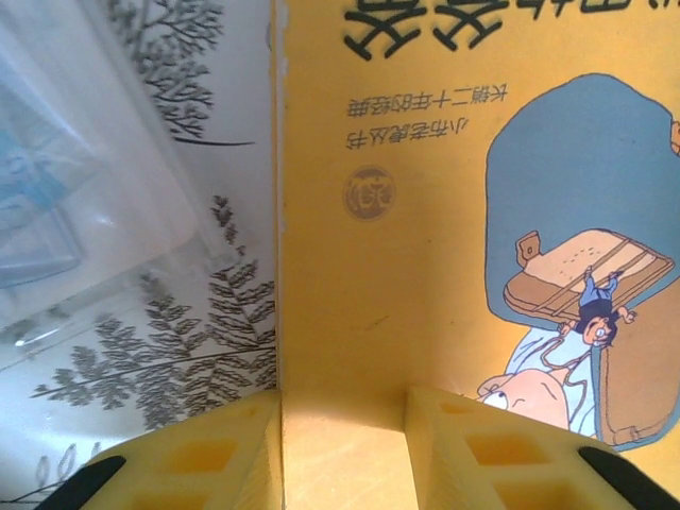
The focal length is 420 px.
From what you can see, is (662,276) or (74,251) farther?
(662,276)

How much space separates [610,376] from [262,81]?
0.110 m

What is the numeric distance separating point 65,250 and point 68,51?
3.4 cm

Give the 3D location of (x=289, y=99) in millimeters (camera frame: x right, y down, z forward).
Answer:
(-10, -30, 78)

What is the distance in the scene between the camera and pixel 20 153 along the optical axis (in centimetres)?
6.9

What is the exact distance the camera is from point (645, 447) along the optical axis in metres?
0.115

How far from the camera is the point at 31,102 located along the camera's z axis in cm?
6.7

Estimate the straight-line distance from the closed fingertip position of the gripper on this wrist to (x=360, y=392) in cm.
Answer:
0.4

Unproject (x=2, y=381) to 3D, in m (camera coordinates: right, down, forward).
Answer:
(-0.067, 0.025, 0.080)

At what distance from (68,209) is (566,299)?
107 millimetres

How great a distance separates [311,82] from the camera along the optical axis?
7.8 centimetres

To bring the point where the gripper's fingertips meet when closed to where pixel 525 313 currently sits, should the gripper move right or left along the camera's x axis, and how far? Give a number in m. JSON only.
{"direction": "right", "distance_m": 0.041}

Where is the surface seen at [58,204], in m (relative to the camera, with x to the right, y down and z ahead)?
(-0.051, -0.009, 0.074)

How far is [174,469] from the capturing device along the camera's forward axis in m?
0.066

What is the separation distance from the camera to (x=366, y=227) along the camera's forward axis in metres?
0.085

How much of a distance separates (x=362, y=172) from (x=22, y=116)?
0.193 feet

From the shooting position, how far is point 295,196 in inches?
3.25

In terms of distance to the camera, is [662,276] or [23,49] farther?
[662,276]

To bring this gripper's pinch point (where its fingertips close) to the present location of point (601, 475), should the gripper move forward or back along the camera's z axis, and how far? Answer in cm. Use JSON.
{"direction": "back", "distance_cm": 3.7}

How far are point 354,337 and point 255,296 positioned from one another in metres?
0.023

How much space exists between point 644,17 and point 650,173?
3.3 cm

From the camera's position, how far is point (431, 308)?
0.092 m

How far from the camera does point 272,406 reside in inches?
3.17

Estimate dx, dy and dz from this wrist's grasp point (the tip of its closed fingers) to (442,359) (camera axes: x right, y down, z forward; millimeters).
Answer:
(21, -10, 2)
